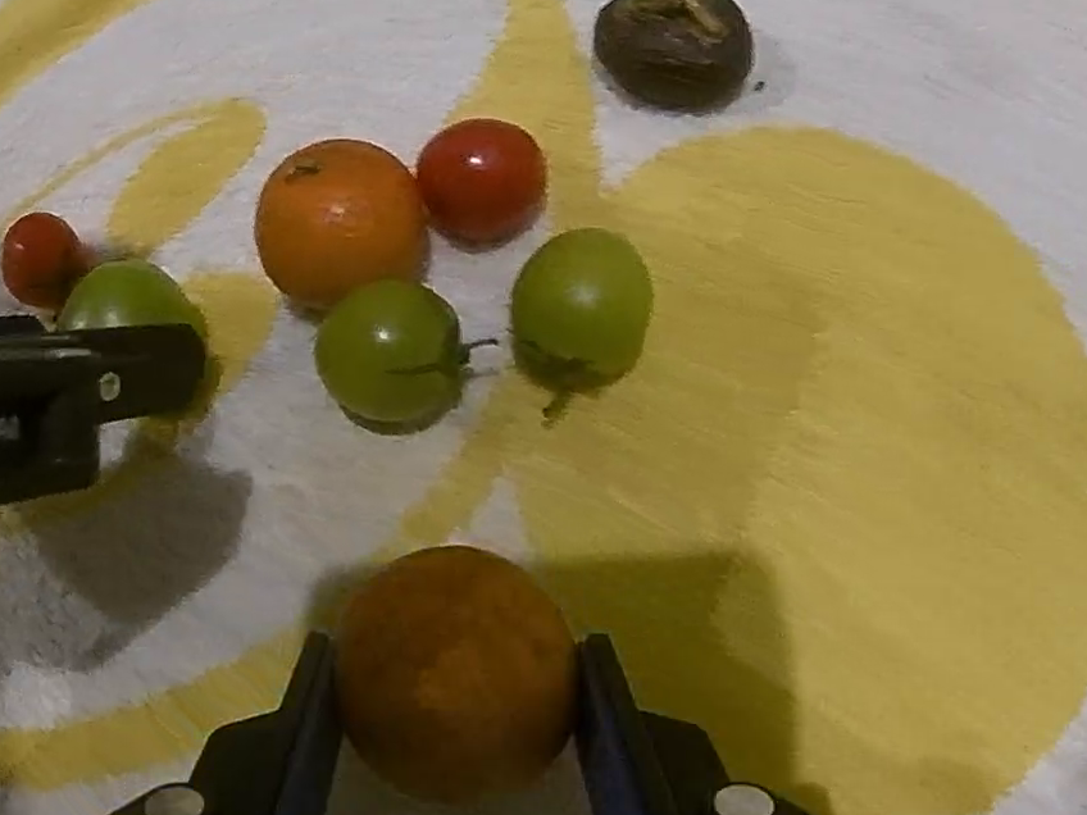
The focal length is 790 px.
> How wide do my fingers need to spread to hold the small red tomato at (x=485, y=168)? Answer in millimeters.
Maybe 27 mm.
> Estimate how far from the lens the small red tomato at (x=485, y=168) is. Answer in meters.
Close to 0.158 m.
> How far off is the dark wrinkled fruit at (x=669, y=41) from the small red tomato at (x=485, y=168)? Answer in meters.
0.058 m
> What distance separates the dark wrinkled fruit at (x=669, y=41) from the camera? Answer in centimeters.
The camera is 16.1 cm from the dark wrinkled fruit at (x=669, y=41).
